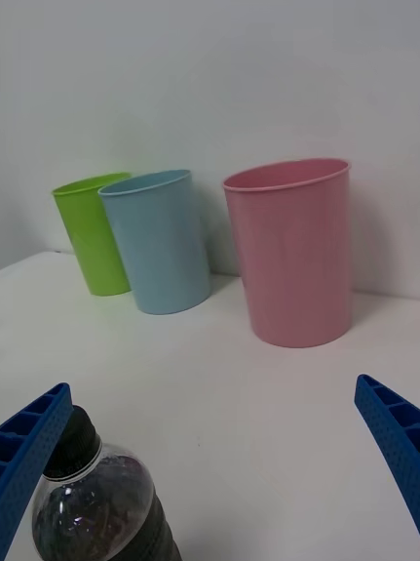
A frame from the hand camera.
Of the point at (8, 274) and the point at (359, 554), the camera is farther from the point at (8, 274).
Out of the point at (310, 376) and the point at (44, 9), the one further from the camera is the point at (44, 9).
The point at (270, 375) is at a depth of 47.5 centimeters.
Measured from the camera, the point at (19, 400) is 52.1 centimeters away.
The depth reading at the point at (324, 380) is 44.8 centimeters.
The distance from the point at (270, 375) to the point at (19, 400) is 34.2 centimeters.
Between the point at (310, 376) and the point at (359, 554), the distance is 20.3 centimeters.
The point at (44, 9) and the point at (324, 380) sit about 85.2 centimeters from each other.
